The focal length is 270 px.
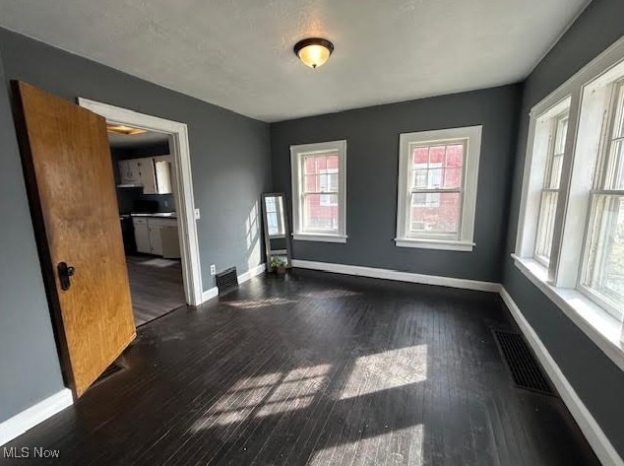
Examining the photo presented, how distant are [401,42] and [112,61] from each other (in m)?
2.39

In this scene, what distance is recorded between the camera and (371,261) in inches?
164

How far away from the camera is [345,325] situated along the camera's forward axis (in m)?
2.76

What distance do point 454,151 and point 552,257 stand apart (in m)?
1.94

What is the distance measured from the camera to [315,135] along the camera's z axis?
13.9 feet

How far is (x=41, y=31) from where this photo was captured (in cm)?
180

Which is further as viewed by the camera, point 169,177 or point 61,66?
point 169,177

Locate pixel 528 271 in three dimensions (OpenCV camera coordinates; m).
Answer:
(1.98, 0.35, 2.44)

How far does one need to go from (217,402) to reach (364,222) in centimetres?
303

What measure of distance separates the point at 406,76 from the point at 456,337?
103 inches

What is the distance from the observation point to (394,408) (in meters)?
1.71

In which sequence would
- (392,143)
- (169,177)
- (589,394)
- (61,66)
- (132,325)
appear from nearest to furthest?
(589,394) → (61,66) → (132,325) → (392,143) → (169,177)

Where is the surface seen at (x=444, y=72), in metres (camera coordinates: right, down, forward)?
(1.33, -1.61, 2.67)

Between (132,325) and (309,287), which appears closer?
(132,325)

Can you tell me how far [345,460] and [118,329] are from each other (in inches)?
82.0

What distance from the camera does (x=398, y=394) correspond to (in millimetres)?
1824

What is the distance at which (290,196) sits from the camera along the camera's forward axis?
4.62 meters

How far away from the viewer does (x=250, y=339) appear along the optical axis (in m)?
2.55

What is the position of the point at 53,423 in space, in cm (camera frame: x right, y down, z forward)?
(-161, 119, 166)

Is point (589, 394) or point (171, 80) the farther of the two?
point (171, 80)

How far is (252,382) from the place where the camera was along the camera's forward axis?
6.50 feet

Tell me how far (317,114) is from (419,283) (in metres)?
2.98

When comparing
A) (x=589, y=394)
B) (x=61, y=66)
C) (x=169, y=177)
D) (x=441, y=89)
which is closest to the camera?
(x=589, y=394)
